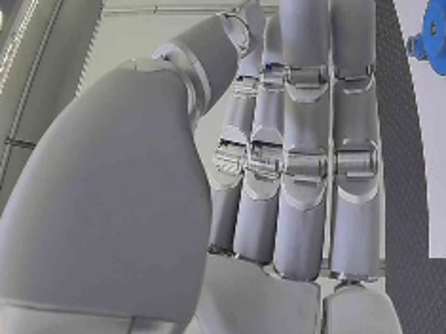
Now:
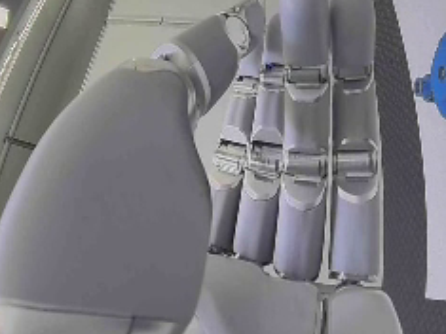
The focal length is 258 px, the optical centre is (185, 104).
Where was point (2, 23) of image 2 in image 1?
out of view
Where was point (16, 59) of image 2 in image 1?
[12, 61]
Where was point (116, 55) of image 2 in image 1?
[113, 51]
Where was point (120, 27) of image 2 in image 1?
[114, 19]
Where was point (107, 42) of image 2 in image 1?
[102, 35]
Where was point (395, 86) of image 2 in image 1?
[389, 50]
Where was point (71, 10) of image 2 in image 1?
[65, 7]
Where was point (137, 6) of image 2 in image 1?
out of view
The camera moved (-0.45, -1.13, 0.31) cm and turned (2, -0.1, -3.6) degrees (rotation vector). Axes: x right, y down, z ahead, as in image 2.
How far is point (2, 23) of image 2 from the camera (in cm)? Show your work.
In image 1: out of view, so can't triangulate
Depth by eye ~ 138.0 cm
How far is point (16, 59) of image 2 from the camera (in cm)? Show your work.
In image 1: (12, 61)
Lens distortion: too large to triangulate
Depth by eye ~ 155.3 cm
